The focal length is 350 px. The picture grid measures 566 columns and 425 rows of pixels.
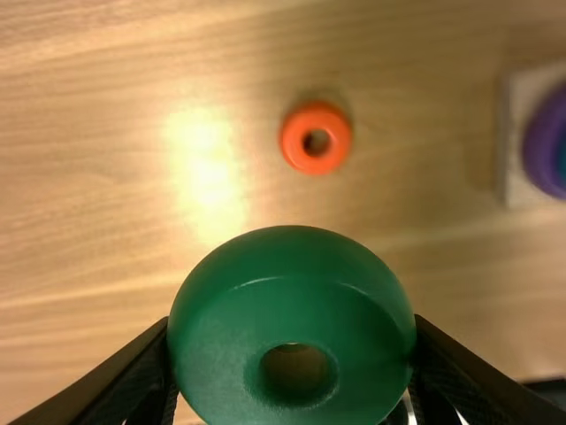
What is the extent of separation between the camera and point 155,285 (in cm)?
26.5

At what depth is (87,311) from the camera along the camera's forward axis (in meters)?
0.274

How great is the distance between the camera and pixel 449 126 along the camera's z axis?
0.712 ft

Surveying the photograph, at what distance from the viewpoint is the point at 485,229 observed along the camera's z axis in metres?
0.253

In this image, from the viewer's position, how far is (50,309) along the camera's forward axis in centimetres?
27.1

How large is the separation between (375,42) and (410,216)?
0.387 feet

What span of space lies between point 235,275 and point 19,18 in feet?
0.677

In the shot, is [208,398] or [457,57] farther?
[457,57]

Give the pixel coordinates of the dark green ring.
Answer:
[291,274]

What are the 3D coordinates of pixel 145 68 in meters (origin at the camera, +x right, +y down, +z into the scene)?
(-0.080, -0.081, 0.196)

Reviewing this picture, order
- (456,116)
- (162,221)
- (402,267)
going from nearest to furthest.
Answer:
(456,116)
(162,221)
(402,267)

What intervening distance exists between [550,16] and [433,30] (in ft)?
0.212

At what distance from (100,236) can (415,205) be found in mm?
223

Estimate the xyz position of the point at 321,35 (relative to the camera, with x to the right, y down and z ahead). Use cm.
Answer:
(2.0, -9.7, 19.1)

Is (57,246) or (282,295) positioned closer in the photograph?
(282,295)

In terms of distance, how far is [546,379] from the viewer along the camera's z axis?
0.334 meters

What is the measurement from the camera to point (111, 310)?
27.4cm

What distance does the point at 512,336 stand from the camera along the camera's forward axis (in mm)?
306
